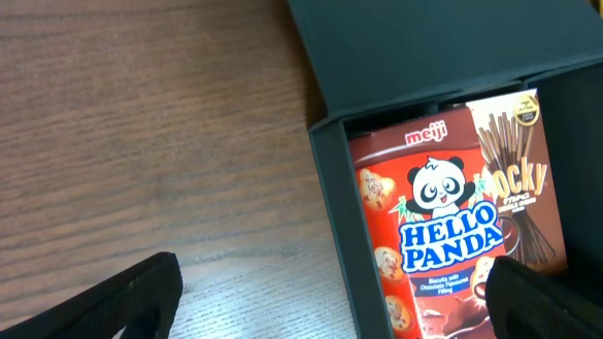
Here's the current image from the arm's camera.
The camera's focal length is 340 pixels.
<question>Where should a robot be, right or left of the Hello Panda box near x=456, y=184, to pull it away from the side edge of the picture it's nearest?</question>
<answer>left</answer>
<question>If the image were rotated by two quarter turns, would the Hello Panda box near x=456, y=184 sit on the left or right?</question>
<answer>left</answer>
